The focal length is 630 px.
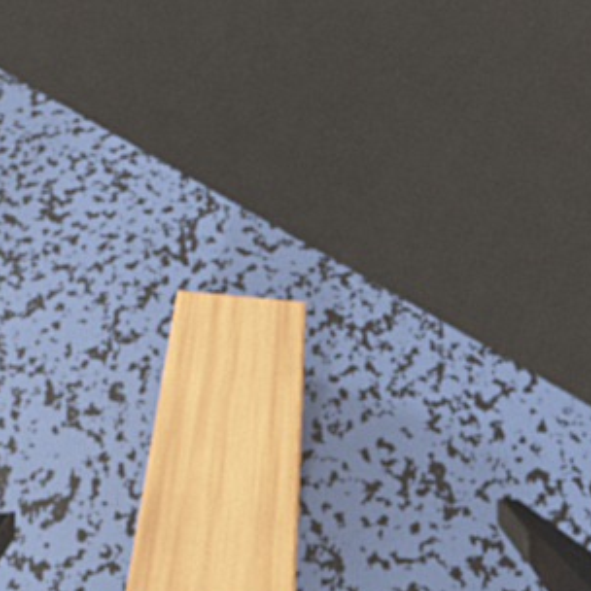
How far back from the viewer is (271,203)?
1.317 m

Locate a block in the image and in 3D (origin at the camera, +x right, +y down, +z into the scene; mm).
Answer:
(222, 461), at (-25, 55, 223)

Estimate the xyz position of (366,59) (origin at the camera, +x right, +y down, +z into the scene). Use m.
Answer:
(0.184, -0.606, 1.553)

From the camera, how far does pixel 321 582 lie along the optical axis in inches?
11.05

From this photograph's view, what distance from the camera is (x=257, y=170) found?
53.35 inches

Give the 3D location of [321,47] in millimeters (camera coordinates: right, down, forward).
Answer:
(71, -643, 1561)

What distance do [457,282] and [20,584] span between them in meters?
1.097

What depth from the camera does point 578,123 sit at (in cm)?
150.4

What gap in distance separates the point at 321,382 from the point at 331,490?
4.9 cm

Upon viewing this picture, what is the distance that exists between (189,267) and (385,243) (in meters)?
0.987

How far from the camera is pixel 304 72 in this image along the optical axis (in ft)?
4.958

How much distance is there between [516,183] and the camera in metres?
1.399

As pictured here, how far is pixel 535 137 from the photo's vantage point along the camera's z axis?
1.471m

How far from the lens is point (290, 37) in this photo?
156.9 cm
